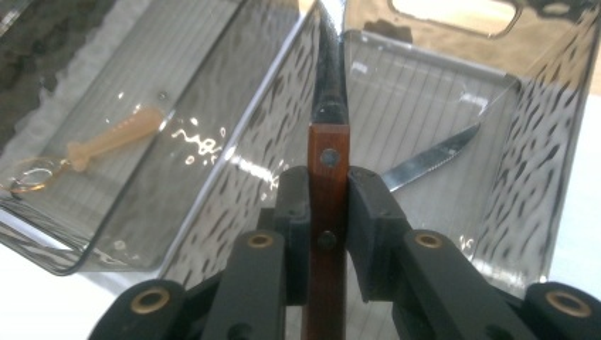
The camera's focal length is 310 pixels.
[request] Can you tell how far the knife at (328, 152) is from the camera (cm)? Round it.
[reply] 9
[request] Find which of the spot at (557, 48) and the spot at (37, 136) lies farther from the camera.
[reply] spot at (37, 136)
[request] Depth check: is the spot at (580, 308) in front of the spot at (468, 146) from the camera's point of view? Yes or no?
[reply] Yes.
